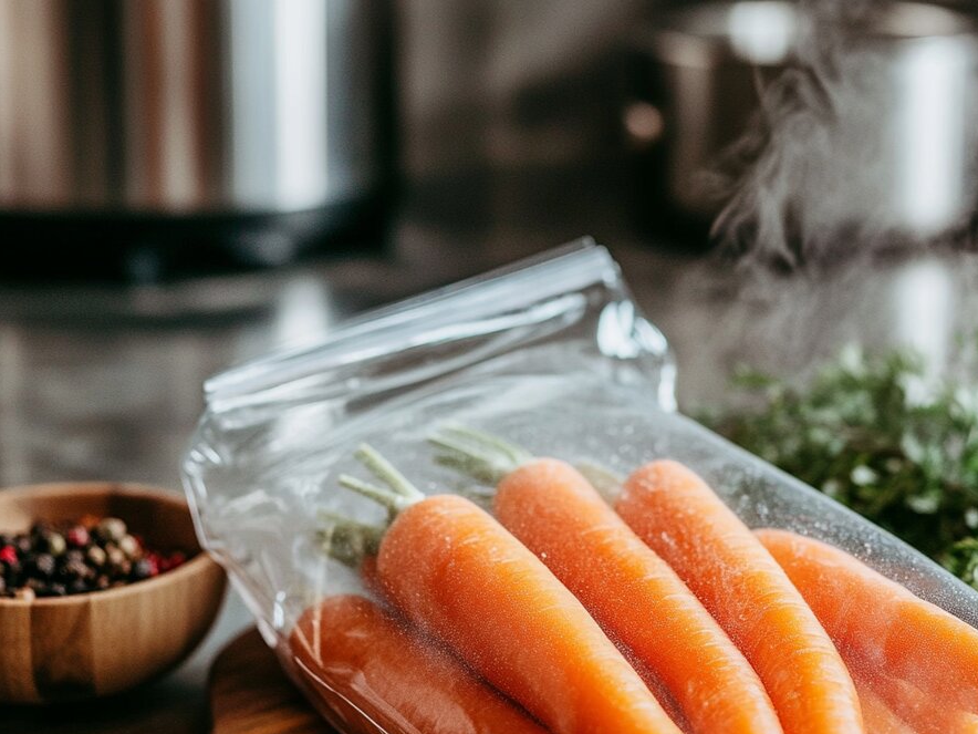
how far is the carrot green stem @ (478, 453) from the bunch of carrot @ (674, 685) in real life
Measure in centimeters.

around 11.3 centimetres

The clear plastic bag @ (601, 422) nearer to the lens than the vacuum sealed plastic bag @ (643, 636)?

no

The carrot @ (574, 682) vs the carrot green stem @ (478, 453): is the first one nearer the camera?

yes

Work out how far the bunch of carrot @ (674, 685) is from the camera's viewpoint. Measure in centimeters.

around 54.3 centimetres

